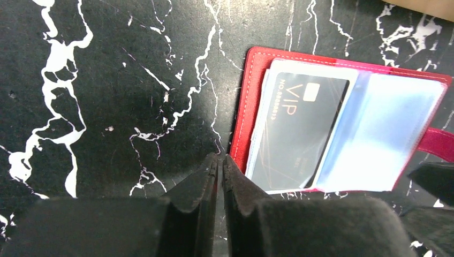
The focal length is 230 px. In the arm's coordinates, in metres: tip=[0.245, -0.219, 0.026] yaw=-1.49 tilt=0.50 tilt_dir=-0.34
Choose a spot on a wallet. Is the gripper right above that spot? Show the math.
Wallet: pixel (374, 125)
Where the gripper would land: (216, 151)
Gap right in the image ≈ 0.113 m
Gap up in the image ≈ 0.013 m
Image right, in the arm's axes = (cos(yaw), sin(yaw)) = (cos(-1.49), sin(-1.49)) = (0.081, -0.997)
Image up, in the arm's axes = (-sin(yaw), cos(yaw)) = (0.997, 0.081)
Move = gap right × image right + gap up × image up = 0.113 × (0.081, -0.997) + 0.013 × (0.997, 0.081) = (0.022, -0.112) m
New position = tip + move = (0.245, -0.219) + (0.022, -0.112) = (0.267, -0.331) m
Distance to move = √(0.022² + (-0.112)²) = 0.114 m
Lined up (within 0.02 m)? 0.114 ≥ 0.02, so no
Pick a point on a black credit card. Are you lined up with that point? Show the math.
Black credit card: pixel (308, 96)
Where the gripper would land: (216, 151)
Gap right in the image ≈ 0.055 m
Gap up in the image ≈ 0.039 m
Image right, in the arm's axes = (cos(yaw), sin(yaw)) = (cos(-1.49), sin(-1.49)) = (0.081, -0.997)
Image up, in the arm's axes = (-sin(yaw), cos(yaw)) = (0.997, 0.081)
Move = gap right × image right + gap up × image up = 0.055 × (0.081, -0.997) + 0.039 × (0.997, 0.081) = (0.043, -0.052) m
New position = tip + move = (0.245, -0.219) + (0.043, -0.052) = (0.288, -0.271) m
Distance to move = √(0.043² + (-0.052)²) = 0.067 m
Lined up (within 0.02 m)? 0.067 ≥ 0.02, so no
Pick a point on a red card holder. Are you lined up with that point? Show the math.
Red card holder: pixel (436, 144)
Where the gripper would land: (216, 151)
Gap right in the image ≈ 0.175 m
Gap up in the image ≈ -0.007 m (as if seen from straight overhead; perspective puts the point's pixel above the landing spot)
Image right, in the arm's axes = (cos(yaw), sin(yaw)) = (cos(-1.49), sin(-1.49)) = (0.081, -0.997)
Image up, in the arm's axes = (-sin(yaw), cos(yaw)) = (0.997, 0.081)
Move = gap right × image right + gap up × image up = 0.175 × (0.081, -0.997) + (-0.007) × (0.997, 0.081) = (0.007, -0.175) m
New position = tip + move = (0.245, -0.219) + (0.007, -0.175) = (0.252, -0.394) m
Distance to move = √(0.007² + (-0.175)²) = 0.175 m
Lined up (within 0.02 m)? 0.175 ≥ 0.02, so no
